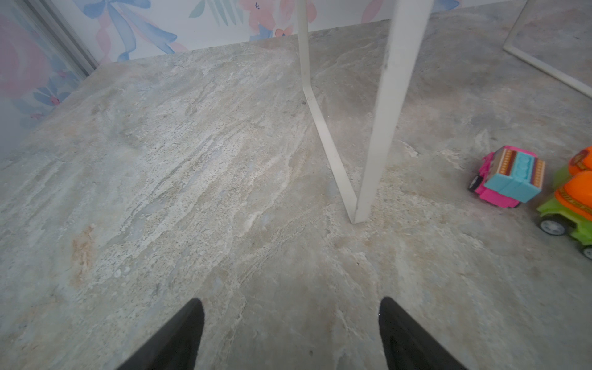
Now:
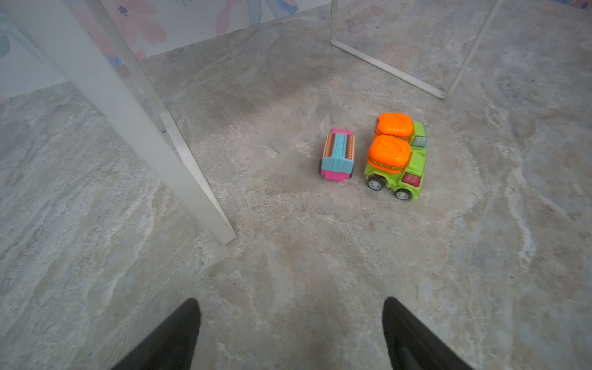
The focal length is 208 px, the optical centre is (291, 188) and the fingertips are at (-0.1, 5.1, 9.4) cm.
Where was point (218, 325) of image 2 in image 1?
[338, 293]
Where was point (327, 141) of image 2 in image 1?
[504, 158]
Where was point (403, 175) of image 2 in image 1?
out of view
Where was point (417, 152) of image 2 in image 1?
out of view
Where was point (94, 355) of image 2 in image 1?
[234, 266]
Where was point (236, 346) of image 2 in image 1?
[354, 321]
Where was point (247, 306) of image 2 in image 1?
[369, 289]
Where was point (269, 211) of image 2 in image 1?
[402, 209]
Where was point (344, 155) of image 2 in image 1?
[529, 179]
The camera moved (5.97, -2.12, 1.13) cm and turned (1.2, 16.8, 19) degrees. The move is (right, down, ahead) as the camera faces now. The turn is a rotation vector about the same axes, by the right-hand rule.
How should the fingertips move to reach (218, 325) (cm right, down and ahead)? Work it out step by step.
Match in image 1: (338, 293)
Lens distortion: small
Without the rotation = (338, 293) rotated by (-1.2, -16.8, -19) degrees = (309, 283)
Disparity in x = 309 − 218 = 91 px
Pixels from centre = 309 − 291 = 18 px
Depth = (focal length × move right − pixels from centre × move ahead) / disparity = (208 × 5.97 − 18 × 1.13) / 91 = (1241.76 − 20.34) / 91 = 1221.42 / 91 = 13.4 cm
Right of the camera ≈ -4.7 cm
Down from the camera ≈ 8.2 cm
From the fingertips = (right, down, depth) − fingertips = (-4.7, 8.2, 13.4) − (-0.1, 5.1, 9.4) = (-4.6, 3.1, 4.0) cm
Would closing now pinch that exact spot? no
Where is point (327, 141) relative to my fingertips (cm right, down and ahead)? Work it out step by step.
Match in image 1: (504, 158)
Lens distortion: small
Without the rotation = (504, 158) rotated by (-1.2, -16.8, -19) degrees = (391, 122)
Disparity in x = 391 − 327 = 64 px
Pixels from centre = 391 − 291 = 100 px
Depth = (focal length × move right − pixels from centre × move ahead) / disparity = (208 × 5.97 − 100 × 1.13) / 64 = (1241.76 − 113) / 64 = 1128.76 / 64 = 17.6 cm
Right of the camera ≈ 3.1 cm
Down from the camera ≈ -3.7 cm
From the fingertips = (right, down, depth) − fingertips = (3.1, -3.7, 17.6) − (-0.1, 5.1, 9.4) = (3.2, -8.8, 8.2) cm
Would closing now pinch that exact spot? no
